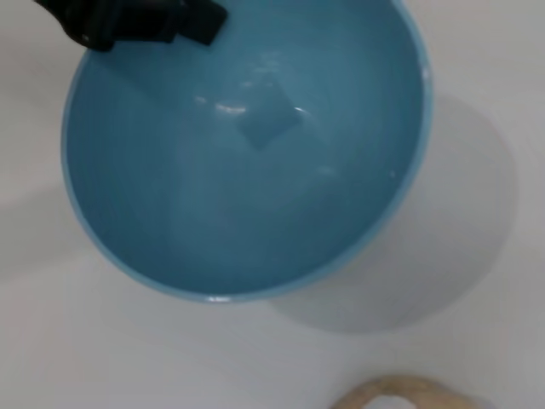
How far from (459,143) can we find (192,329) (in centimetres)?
20.7

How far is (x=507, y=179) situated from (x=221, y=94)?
0.604ft

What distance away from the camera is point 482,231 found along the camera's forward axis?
1.018 feet

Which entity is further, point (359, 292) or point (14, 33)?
point (14, 33)

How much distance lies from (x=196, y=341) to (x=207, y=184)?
95 millimetres

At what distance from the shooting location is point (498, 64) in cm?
32.9

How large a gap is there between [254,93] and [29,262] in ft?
0.640

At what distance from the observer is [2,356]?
1.074ft

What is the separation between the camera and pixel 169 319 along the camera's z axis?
0.320 metres

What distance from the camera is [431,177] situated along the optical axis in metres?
0.332

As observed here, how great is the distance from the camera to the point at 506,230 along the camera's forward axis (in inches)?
12.09

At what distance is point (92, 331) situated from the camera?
1.054 feet

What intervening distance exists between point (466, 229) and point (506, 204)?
29 mm

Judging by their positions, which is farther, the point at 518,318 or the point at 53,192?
the point at 53,192

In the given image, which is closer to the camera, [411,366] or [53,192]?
[411,366]

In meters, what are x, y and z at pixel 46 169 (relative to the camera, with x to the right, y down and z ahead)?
(-0.178, -0.028, 0.401)

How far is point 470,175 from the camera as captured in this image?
327 millimetres

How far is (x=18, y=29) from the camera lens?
466mm

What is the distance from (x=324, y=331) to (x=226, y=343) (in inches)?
2.28

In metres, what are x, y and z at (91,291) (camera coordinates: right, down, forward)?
(-0.120, 0.056, 0.335)

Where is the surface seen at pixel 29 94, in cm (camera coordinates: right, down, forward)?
(-20.9, -9.4, 43.8)
